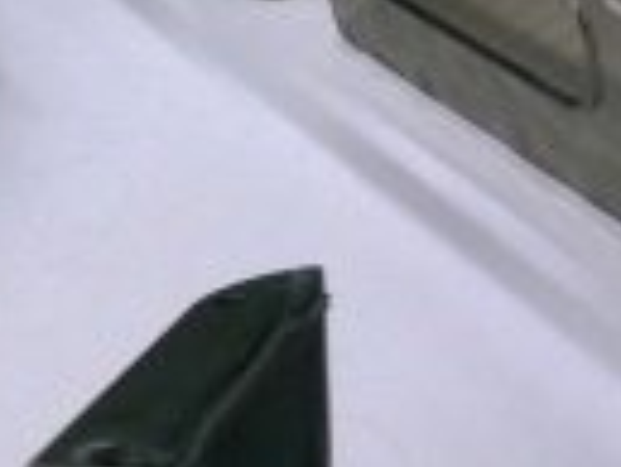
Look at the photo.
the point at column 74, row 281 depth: 0.271 metres.
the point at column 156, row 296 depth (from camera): 0.260 metres.
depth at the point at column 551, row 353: 0.215 metres.
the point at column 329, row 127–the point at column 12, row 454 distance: 0.109 metres.
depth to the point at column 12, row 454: 0.241 metres.
